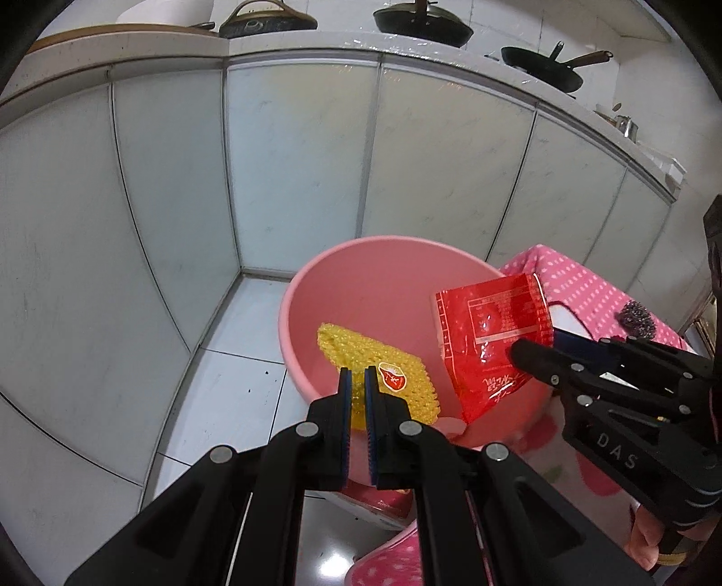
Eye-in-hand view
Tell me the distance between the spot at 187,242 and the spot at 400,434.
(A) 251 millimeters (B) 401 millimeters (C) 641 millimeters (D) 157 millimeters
(C)
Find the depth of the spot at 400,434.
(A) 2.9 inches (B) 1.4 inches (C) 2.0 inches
(A)
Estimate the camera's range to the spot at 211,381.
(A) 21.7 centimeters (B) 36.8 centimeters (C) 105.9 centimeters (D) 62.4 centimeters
(D)
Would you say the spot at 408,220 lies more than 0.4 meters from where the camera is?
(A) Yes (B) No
(A)
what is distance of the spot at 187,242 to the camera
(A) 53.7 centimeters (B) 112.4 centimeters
(A)
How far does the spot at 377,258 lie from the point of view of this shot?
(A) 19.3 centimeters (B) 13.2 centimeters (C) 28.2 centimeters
(C)
